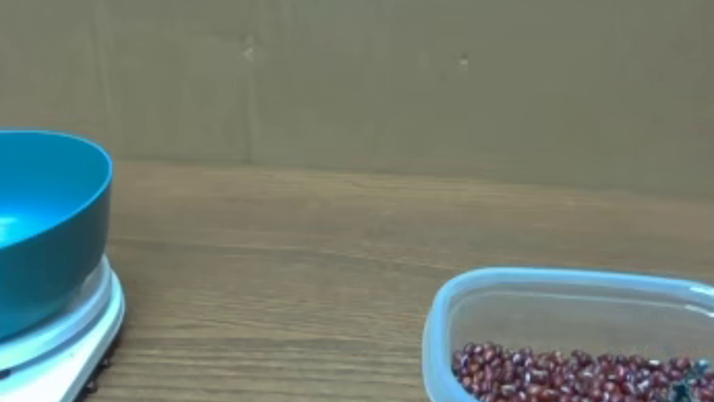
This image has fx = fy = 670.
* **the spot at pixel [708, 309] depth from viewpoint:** 33 cm
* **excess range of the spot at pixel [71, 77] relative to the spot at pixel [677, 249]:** 11 cm
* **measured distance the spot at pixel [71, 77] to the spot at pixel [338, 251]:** 33 cm
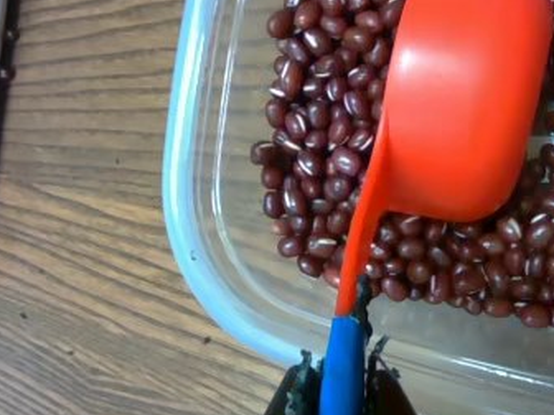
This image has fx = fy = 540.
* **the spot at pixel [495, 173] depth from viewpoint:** 11 cm
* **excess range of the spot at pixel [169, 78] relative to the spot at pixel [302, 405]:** 16 cm
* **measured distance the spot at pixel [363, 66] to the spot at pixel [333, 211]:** 4 cm
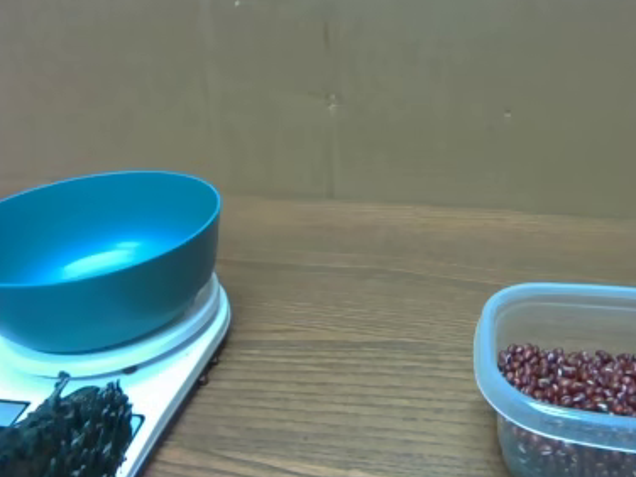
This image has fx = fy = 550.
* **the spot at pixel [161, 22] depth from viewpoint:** 62 cm
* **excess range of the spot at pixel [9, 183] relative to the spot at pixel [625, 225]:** 21 cm
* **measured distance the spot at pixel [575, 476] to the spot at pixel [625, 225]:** 37 cm
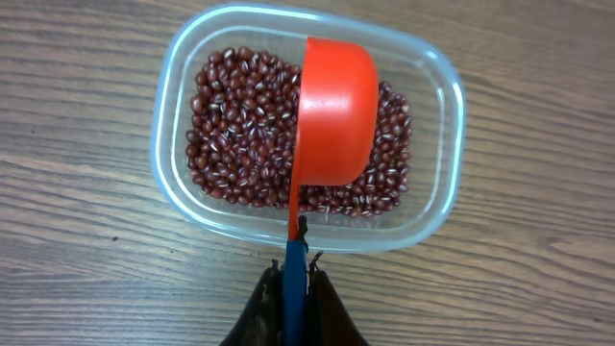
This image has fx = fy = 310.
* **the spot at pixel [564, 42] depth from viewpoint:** 26 cm
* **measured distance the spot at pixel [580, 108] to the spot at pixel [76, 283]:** 41 cm
